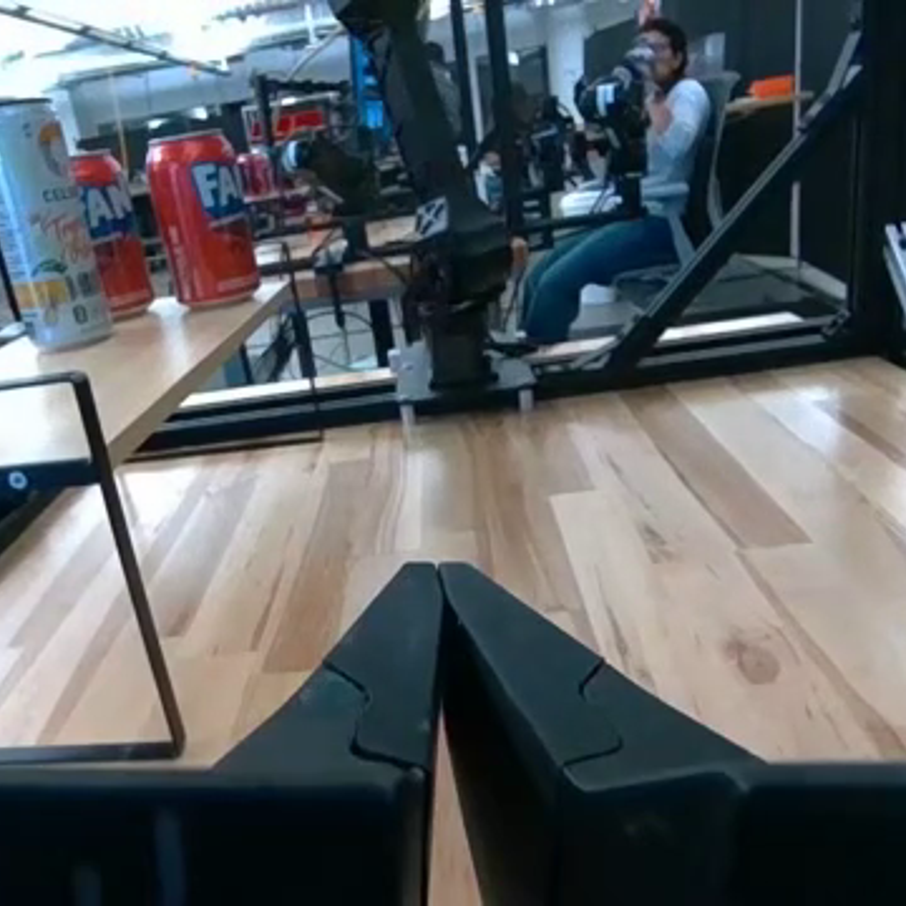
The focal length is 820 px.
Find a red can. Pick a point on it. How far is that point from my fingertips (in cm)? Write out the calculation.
Where the fingertips would meet: pixel (443, 602), depth ≈ 11.0 cm
Red can: pixel (197, 192), depth ≈ 57.9 cm
Forward = object depth - fingertip depth = 57.9 - 11.0 = 46.9 cm
Right of the fingertips ≈ -13.1 cm
Down from the fingertips ≈ -20.9 cm
Total distance = √(forward² + right² + down²) = √(46.9² + (-13.1)² + (-20.9)²) = 53.0 cm
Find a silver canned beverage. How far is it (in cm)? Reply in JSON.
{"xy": [13, 129], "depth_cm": 49.5}
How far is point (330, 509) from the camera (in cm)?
60.2
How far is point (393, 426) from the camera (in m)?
0.750
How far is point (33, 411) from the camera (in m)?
0.400
